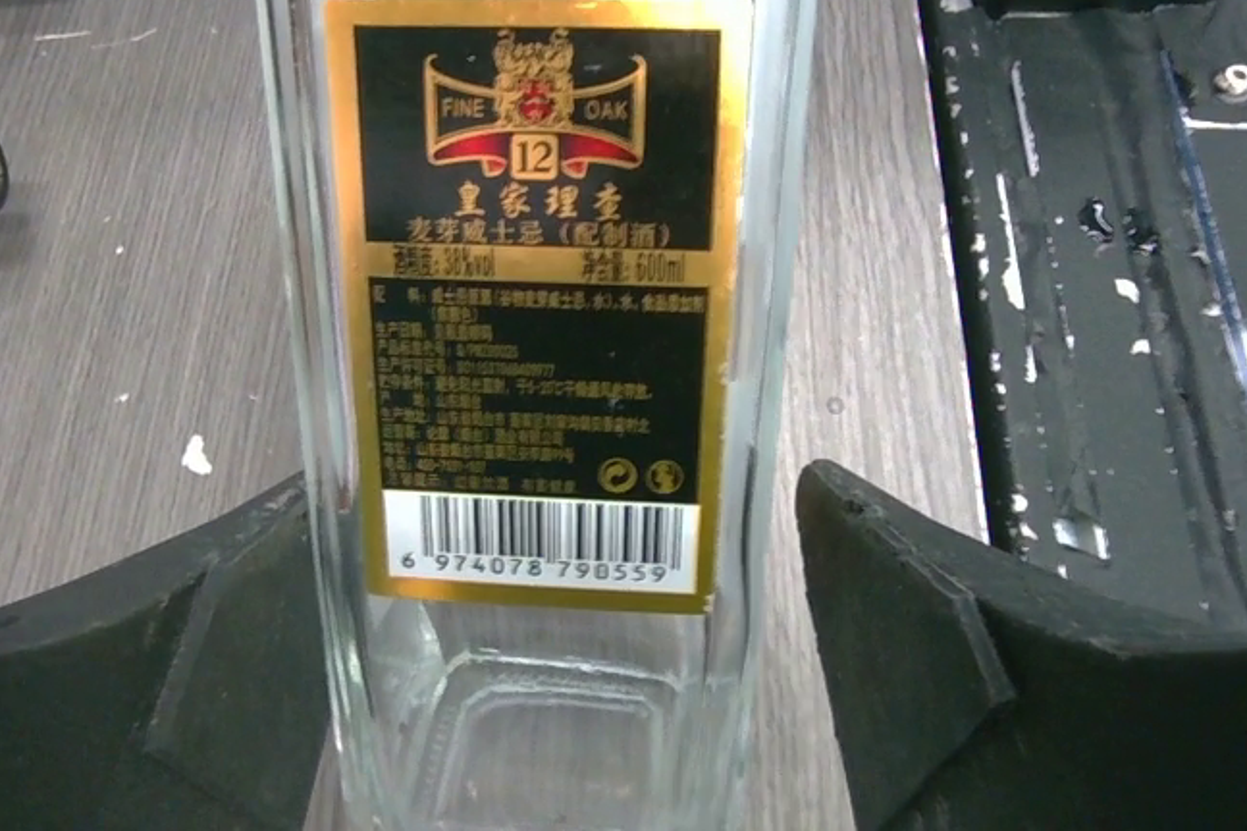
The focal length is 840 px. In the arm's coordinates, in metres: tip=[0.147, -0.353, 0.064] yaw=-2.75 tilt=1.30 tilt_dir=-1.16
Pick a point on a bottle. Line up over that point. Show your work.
Bottle: pixel (538, 64)
Spot straight below the gripper: (583, 473)
Error right in the image ≈ 0.002 m
Error up in the image ≈ 0.021 m
Image right, in the arm's axes = (cos(yaw), sin(yaw)) = (cos(-2.75), sin(-2.75)) = (-0.924, -0.382)
Image up, in the arm's axes = (-sin(yaw), cos(yaw)) = (0.382, -0.924)
Move = error right × image right + error up × image up = 0.002 × (-0.924, -0.382) + 0.021 × (0.382, -0.924) = (0.006, -0.020) m
Target = tip + move = (0.147, -0.353) + (0.006, -0.020) = (0.153, -0.373) m
Distance to move = √(0.006² + (-0.020)²) = 0.021 m
Lined up to begin with (within 0.02 m)? 0.021 ≥ 0.02, so no
